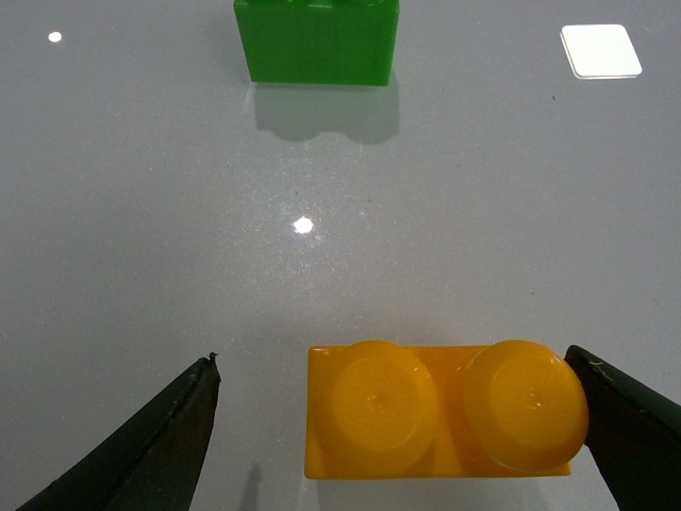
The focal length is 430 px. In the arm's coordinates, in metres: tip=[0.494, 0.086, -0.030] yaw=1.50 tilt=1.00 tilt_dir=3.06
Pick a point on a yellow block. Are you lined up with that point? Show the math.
Yellow block: at (497, 410)
Where the gripper would land if it went straight down: (377, 351)
Error right in the image ≈ 0.022 m
Error up in the image ≈ -0.015 m
Image right, in the arm's axes = (cos(yaw), sin(yaw)) = (cos(1.50), sin(1.50)) = (0.071, 0.997)
Image up, in the arm's axes = (-sin(yaw), cos(yaw)) = (-0.997, 0.071)
Move = error right * image right + error up * image up = 0.022 * (0.071, 0.997) + (-0.015) * (-0.997, 0.071) = (0.017, 0.021) m
Goal = tip + move = (0.494, 0.086) + (0.017, 0.021) = (0.511, 0.107) m
Distance to move = sqrt(0.017^2 + 0.021^2) = 0.027 m
Lined up (within 0.02 m)? 0.027 >= 0.02, so no
